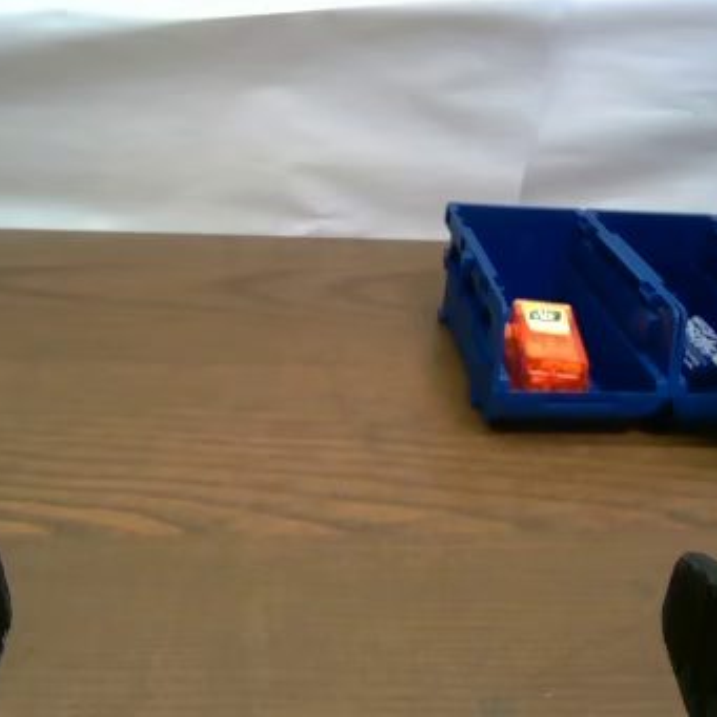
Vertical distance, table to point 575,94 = 13.8 centimetres.
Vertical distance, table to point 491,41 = 17.4 centimetres.
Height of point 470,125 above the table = 10.8 centimetres.
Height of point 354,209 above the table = 3.0 centimetres.
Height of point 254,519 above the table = 0.0 centimetres.
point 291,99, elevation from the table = 12.3 centimetres.
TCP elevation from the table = 16.8 centimetres.
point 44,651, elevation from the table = 0.0 centimetres.
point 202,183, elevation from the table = 4.9 centimetres.
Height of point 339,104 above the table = 12.0 centimetres.
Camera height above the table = 24.9 centimetres.
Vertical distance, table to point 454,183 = 5.8 centimetres.
